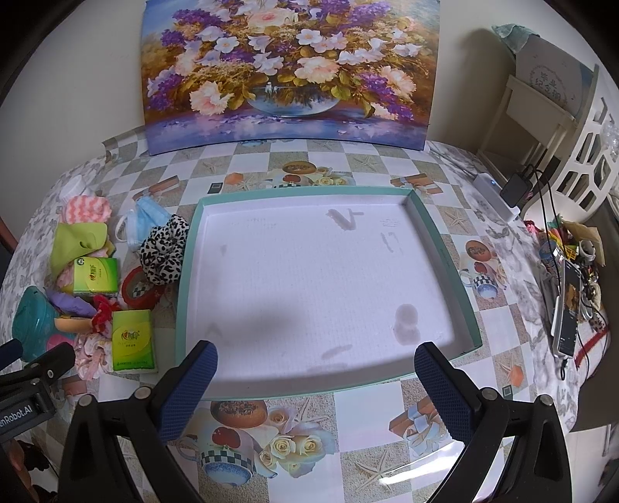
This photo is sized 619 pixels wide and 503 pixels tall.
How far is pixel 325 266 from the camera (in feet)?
0.855

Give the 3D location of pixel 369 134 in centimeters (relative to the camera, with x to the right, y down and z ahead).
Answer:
(11.1, -27.5, 40.7)

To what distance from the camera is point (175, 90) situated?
295 mm

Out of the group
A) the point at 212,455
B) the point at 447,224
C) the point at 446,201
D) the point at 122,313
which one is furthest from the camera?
the point at 446,201

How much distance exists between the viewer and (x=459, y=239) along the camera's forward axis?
30.7 cm

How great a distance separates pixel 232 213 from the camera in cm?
29.2

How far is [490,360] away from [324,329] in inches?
8.27

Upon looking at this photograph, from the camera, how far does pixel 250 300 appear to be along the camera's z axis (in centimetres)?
23.4

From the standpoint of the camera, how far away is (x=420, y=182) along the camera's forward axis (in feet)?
1.198

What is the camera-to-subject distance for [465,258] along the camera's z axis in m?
0.289

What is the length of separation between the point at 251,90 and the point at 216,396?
0.469 metres

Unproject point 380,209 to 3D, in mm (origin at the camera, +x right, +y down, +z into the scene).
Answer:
(93, -89, 317)

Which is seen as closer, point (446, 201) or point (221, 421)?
point (221, 421)

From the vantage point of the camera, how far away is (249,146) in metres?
0.385

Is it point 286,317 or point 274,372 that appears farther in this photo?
point 286,317

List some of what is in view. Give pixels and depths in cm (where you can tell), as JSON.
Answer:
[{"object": "bench", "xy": [348, 457], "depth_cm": 16.4}, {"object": "blue mask", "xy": [145, 221], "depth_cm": 25.6}, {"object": "flower painting", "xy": [286, 74], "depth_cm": 31.4}, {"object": "red ring", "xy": [137, 288]}, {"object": "leopard scrunchie", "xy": [165, 250], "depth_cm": 22.7}, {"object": "teal-edged tray", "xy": [445, 257], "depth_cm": 25.5}]

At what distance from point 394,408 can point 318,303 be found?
0.130 m

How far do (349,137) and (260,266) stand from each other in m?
0.328
